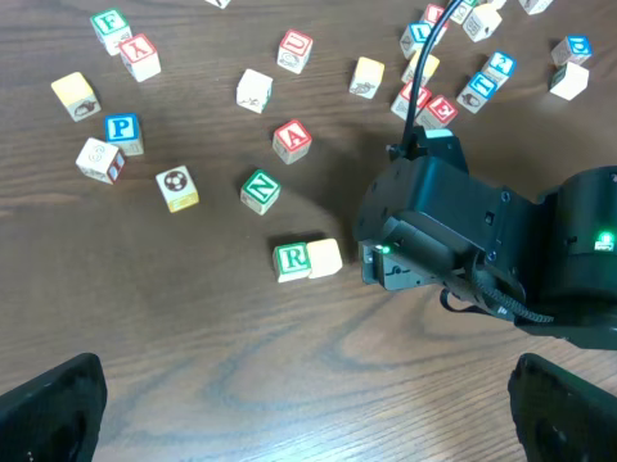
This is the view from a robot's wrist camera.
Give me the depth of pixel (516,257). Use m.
0.232 m.

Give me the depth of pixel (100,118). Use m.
0.431 m.

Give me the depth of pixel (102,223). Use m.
0.400 m.

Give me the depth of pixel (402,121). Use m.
0.502 m.

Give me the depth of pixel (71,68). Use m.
0.441 m.

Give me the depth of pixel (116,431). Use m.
0.350 m.

